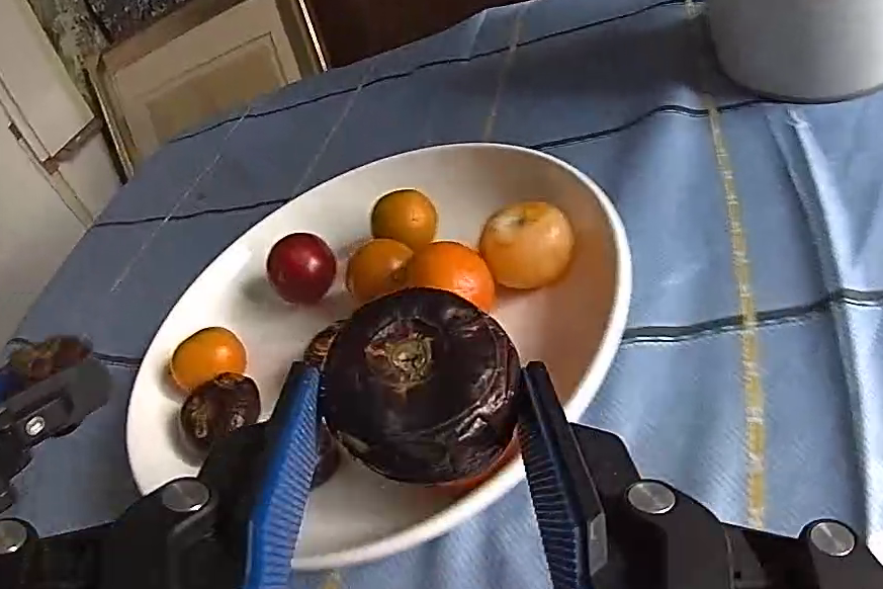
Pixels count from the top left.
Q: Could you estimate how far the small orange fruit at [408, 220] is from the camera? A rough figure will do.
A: About 13 inches.
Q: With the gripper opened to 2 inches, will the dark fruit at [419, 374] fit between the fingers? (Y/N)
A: Y.
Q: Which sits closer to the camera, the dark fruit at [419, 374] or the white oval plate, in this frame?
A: The dark fruit.
